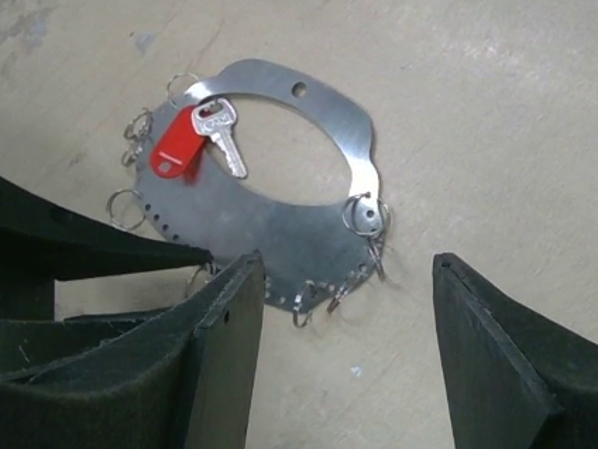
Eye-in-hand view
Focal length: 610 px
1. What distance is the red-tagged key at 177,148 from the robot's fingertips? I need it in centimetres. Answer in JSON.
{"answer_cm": 22.7}
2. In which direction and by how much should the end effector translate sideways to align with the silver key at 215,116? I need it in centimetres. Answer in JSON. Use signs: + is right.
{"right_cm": -7.8}
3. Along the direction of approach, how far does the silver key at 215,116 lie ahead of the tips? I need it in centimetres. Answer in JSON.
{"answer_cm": 19.4}
